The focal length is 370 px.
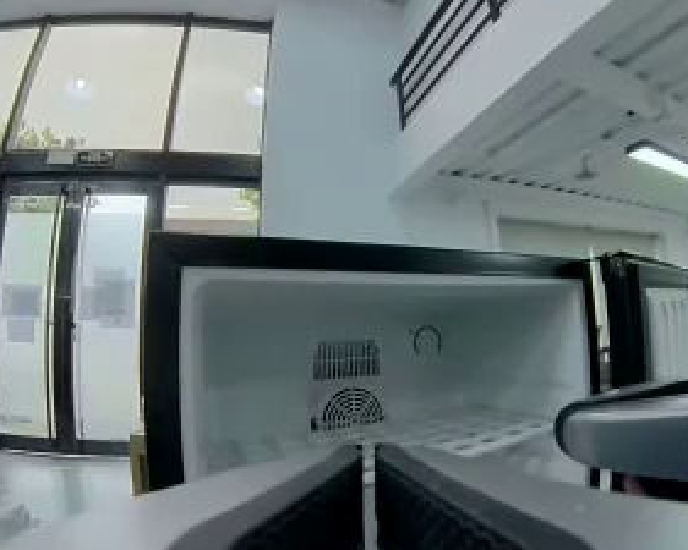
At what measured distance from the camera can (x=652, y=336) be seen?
308 millimetres

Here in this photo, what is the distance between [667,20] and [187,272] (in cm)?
237.3

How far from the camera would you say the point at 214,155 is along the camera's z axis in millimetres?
3147

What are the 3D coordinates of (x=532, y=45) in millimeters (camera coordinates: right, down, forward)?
(946, -1172, 1557)

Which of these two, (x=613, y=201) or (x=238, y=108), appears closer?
(x=238, y=108)

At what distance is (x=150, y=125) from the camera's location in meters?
3.05

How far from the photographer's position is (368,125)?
3.24 metres

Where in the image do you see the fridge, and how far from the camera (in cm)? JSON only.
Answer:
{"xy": [390, 377], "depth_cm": 47.6}

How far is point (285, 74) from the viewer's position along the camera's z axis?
313.6 centimetres

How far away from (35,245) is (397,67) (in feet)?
12.19

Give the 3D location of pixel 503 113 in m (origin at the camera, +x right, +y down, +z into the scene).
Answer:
(0.945, -0.970, 1.987)

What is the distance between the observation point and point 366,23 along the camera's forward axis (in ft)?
11.07

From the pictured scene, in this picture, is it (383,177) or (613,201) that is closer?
(383,177)

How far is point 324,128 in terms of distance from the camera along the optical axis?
3151 mm

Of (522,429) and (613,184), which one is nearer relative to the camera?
(522,429)

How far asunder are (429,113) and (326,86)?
1.10 meters

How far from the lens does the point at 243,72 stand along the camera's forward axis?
10.920 ft

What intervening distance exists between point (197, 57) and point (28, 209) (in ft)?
7.02
